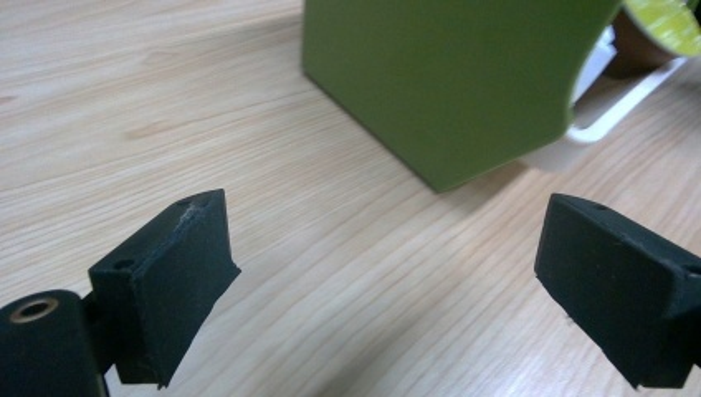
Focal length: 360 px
Measured from the camera, the farther of the point at [47, 306] and the point at [152, 144] is the point at [152, 144].
The estimated depth of the point at [531, 207] from the camera is 190mm.
Between the point at [152, 144] and the point at [463, 123], the distance is 147mm.
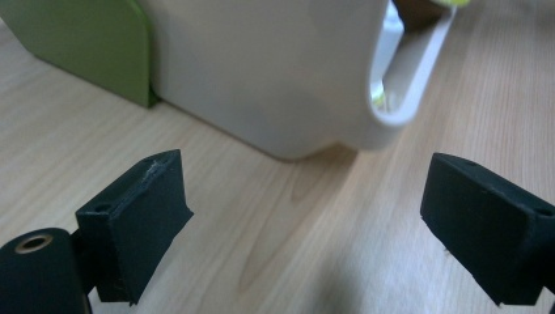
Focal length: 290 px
Measured from the camera, the farther of the point at [393, 96] and the point at [444, 126] is the point at [444, 126].
The estimated depth of the point at [248, 215] from the camera is 143mm.
Between the point at [393, 96] and the point at [248, 215], the distance is 87mm.
